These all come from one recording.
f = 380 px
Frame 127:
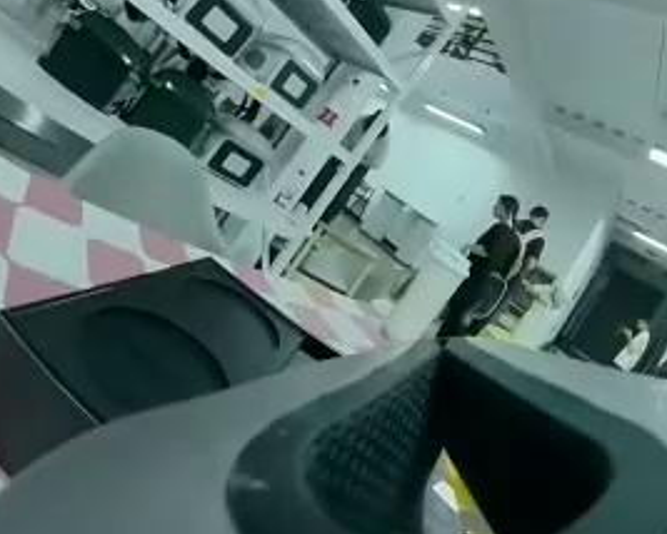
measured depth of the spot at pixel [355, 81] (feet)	5.6
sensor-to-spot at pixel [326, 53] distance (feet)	6.2
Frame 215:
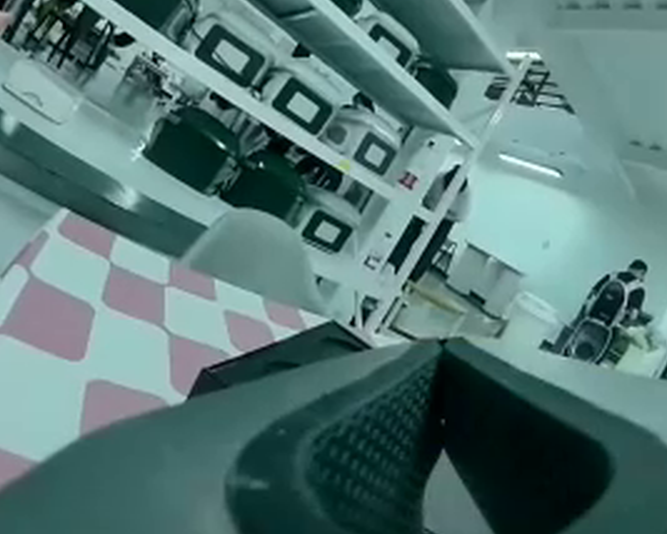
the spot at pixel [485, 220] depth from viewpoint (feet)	18.0
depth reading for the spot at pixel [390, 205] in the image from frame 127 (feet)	18.8
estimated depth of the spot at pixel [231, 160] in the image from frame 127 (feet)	5.2
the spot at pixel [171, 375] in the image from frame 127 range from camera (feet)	0.6
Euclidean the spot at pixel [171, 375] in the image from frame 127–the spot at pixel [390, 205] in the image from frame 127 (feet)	18.7
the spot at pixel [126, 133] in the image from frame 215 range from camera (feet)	4.6
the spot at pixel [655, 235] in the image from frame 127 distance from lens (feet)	13.2
